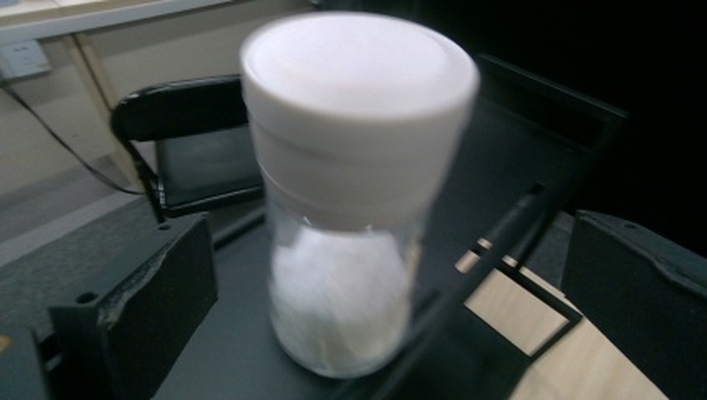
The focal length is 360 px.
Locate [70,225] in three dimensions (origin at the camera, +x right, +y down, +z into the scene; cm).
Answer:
(-105.5, 10.0, 134.4)

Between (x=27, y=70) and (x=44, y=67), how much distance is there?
4.2 centimetres

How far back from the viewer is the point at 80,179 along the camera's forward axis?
1518 mm

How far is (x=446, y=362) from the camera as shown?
458 millimetres

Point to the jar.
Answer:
(359, 207)

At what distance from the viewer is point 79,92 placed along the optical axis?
4.106 ft

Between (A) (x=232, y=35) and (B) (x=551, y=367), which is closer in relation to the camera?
(B) (x=551, y=367)

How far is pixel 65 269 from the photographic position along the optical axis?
1215 mm

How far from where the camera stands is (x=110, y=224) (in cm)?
136.5

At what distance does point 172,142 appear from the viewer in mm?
1120

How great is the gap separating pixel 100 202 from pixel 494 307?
1.527 metres

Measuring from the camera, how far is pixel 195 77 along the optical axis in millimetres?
1516

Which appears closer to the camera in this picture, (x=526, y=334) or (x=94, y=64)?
(x=526, y=334)

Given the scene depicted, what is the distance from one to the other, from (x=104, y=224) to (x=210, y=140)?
2.002 ft

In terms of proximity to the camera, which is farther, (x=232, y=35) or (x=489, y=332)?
(x=232, y=35)

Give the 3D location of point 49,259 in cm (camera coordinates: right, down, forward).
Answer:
(-104.7, 20.7, 123.8)

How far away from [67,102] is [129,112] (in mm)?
695

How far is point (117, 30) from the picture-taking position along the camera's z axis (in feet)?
4.028
